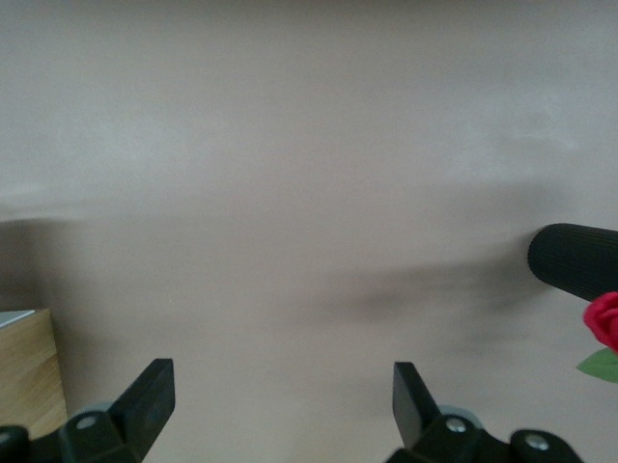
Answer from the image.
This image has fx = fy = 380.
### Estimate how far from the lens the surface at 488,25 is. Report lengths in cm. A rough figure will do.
Its depth is about 52 centimeters.

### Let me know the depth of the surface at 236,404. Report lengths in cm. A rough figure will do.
About 60 centimeters.

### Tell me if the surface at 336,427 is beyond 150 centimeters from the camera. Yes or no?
No

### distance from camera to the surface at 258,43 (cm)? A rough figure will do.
I'd estimate 53 centimeters.

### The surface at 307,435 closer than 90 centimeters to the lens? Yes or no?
Yes

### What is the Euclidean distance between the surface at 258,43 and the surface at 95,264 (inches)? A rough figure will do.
Just about 16 inches.

